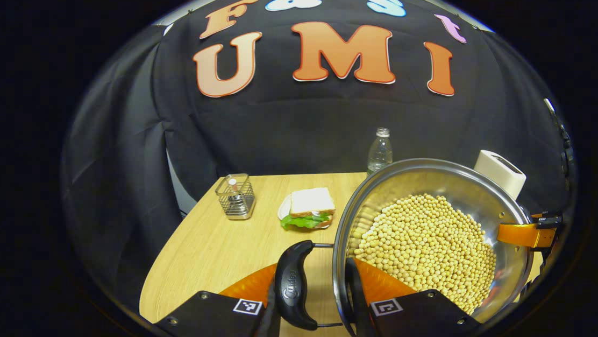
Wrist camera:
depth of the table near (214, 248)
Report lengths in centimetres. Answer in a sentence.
The estimated depth of the table near (214, 248) from the camera is 33.9 cm.
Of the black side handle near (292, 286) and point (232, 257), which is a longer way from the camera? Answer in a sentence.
Between the black side handle near (292, 286) and point (232, 257), the more distant from the lens is point (232, 257).
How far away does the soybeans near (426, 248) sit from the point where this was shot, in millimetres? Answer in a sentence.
The distance between the lens and the soybeans near (426, 248) is 139 mm.
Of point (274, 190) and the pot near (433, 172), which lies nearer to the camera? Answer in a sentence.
In the depth comparison of point (274, 190) and the pot near (433, 172), the closer one is the pot near (433, 172).
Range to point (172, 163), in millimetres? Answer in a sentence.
The distance from the camera to point (172, 163) is 711 mm.
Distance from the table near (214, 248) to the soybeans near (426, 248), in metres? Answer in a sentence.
A string stretched from the soybeans near (426, 248) to the table near (214, 248) would measure 0.426 m.
